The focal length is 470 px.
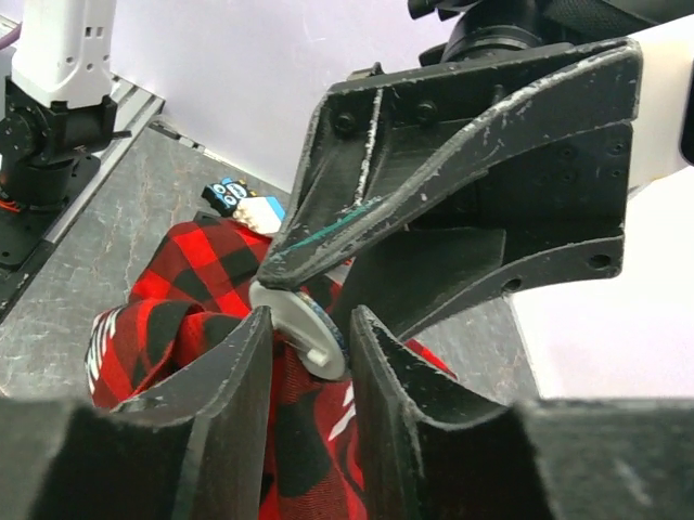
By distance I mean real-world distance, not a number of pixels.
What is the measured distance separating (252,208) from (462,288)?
0.486 metres

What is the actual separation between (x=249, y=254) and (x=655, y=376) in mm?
559

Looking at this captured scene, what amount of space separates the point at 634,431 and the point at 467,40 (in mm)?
210

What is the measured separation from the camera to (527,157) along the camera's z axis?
172 mm

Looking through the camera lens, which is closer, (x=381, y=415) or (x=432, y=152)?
(x=381, y=415)

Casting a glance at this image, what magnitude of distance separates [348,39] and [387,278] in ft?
1.910

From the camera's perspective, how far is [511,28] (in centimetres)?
20.8

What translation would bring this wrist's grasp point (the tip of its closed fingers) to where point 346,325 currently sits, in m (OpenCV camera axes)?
(0.011, 0.007, 0.022)

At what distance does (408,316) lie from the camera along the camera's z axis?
170mm

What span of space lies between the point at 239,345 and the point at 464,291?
0.096 metres

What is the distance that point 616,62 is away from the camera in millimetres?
133

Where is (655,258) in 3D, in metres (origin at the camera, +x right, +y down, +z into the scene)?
(0.455, -0.002, 0.721)

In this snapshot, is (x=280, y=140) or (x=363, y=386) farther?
(x=280, y=140)

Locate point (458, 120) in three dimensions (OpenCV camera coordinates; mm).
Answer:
(38, -48, 163)

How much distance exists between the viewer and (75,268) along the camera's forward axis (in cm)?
45.5

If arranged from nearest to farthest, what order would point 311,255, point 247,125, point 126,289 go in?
point 311,255 → point 126,289 → point 247,125

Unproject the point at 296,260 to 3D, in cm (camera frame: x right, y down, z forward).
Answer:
(-1.5, 0.0, 13.5)

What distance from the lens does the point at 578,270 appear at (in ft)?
0.600

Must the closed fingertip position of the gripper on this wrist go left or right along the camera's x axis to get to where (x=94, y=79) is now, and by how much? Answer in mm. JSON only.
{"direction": "left", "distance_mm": 205}

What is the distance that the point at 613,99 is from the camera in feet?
0.460

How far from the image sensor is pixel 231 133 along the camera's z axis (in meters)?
0.768

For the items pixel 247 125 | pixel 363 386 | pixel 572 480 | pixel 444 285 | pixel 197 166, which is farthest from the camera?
pixel 247 125

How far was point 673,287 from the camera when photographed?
680mm

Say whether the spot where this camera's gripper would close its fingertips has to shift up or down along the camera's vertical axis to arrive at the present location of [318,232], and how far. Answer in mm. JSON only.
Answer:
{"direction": "up", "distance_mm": 26}

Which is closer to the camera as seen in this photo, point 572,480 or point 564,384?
point 572,480

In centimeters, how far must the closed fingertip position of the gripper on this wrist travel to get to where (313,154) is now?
5.7

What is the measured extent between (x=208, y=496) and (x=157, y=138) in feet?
2.247
